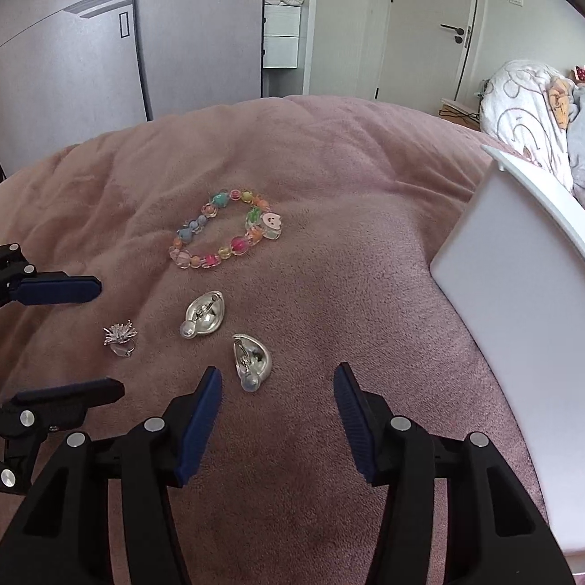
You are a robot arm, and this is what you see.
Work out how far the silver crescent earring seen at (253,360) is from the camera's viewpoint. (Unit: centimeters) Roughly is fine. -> 13 cm
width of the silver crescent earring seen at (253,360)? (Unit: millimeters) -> 18 mm
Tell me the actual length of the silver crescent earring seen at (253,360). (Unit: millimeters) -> 26 mm
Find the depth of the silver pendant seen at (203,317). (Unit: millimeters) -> 140 mm
